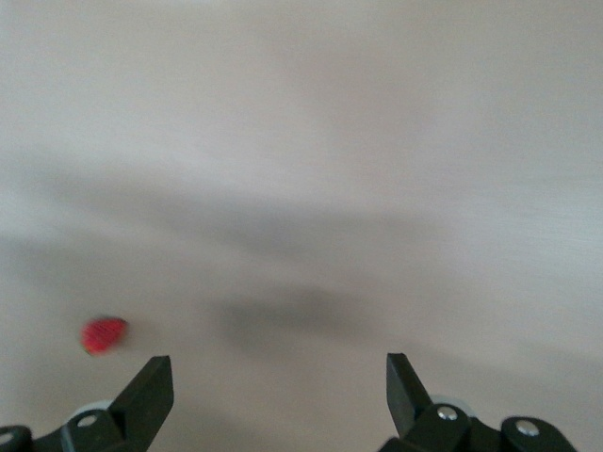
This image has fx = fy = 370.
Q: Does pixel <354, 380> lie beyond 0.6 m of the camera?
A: No
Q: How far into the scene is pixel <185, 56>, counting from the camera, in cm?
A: Estimated at 31.8 cm.
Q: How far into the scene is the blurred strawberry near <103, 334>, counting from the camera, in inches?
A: Its depth is about 13.3 in.
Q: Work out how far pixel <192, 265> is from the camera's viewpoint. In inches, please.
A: I'd say 12.4 in.
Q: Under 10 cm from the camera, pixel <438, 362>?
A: No
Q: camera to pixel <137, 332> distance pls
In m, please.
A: Somewhere near 0.334 m.
